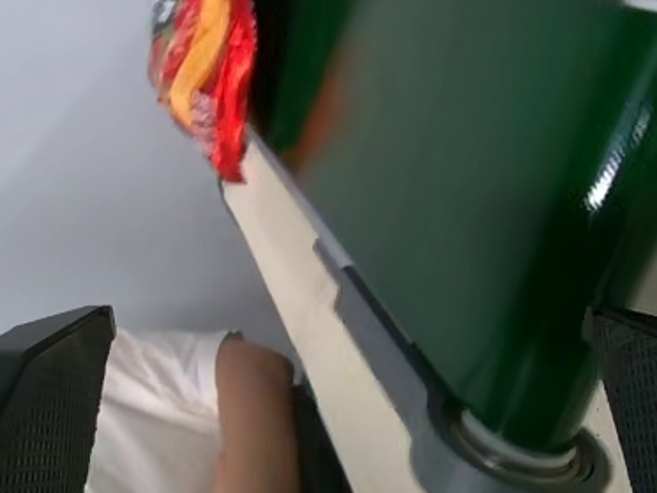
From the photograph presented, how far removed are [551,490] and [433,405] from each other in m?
0.023

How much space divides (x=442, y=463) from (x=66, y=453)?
0.065m

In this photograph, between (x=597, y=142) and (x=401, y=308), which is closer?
(x=597, y=142)

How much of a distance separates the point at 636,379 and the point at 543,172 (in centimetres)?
3.4

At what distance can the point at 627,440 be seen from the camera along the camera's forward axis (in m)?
0.092

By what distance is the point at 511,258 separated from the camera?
11.1 cm

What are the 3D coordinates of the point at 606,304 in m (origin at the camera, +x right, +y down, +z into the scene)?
(0.041, 0.009, 0.104)

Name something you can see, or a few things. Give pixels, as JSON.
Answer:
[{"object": "belt", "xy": [483, 163]}]

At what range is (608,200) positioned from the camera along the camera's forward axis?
10.0 cm

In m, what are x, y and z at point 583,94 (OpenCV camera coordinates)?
(0.036, -0.022, 0.102)

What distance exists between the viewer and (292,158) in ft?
0.820

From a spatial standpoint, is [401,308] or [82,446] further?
[401,308]

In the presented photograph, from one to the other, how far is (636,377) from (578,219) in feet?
0.079

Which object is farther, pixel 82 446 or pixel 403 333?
pixel 403 333

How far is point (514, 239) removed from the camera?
0.111 metres

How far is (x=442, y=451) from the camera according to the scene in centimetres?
11.9

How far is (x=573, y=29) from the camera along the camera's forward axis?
10.5cm

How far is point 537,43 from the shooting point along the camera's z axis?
11.3 cm
